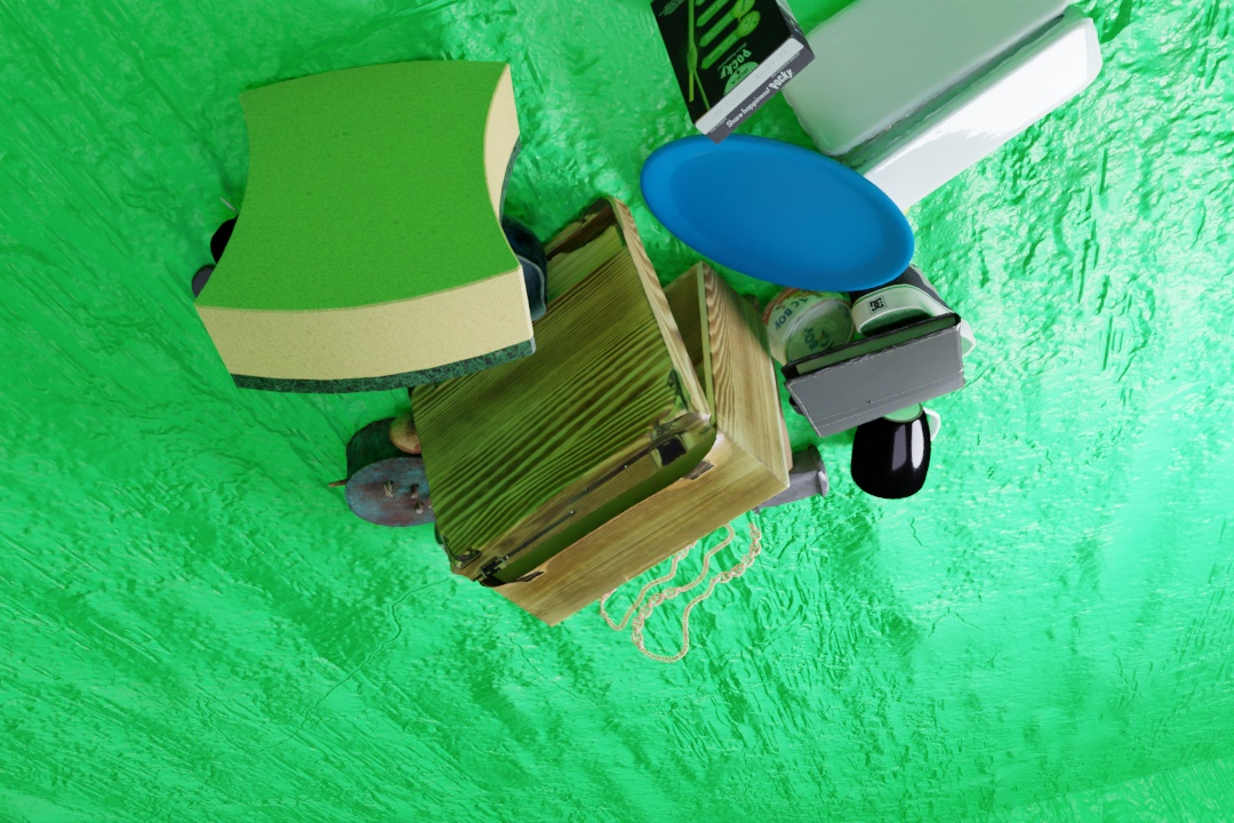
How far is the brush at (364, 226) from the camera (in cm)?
71.0
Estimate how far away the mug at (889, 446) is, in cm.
115.8
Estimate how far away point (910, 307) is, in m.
0.965
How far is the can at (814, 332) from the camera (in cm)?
99.7
